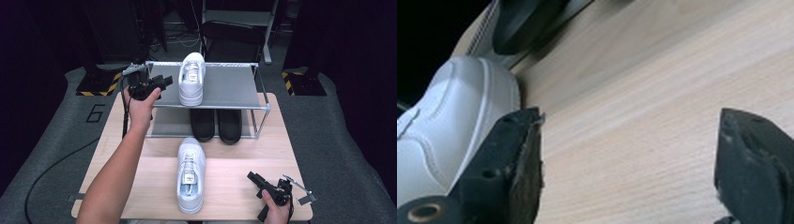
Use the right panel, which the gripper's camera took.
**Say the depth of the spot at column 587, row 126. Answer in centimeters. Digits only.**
21.8

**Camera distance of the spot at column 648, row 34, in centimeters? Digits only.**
21.6

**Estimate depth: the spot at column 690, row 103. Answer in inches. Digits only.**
6.4

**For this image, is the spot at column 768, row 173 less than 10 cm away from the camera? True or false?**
true

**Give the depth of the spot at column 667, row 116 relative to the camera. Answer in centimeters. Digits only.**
16.9

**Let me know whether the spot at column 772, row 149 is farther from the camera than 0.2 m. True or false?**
false

